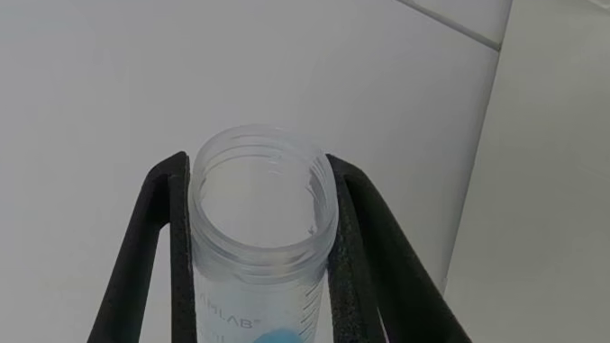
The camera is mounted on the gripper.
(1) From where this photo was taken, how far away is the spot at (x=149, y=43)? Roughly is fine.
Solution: around 0.35 m
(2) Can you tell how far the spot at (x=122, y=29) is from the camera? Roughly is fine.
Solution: around 0.34 m
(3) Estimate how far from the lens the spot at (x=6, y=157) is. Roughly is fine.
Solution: around 0.31 m
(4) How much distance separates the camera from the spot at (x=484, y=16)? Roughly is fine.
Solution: around 0.48 m
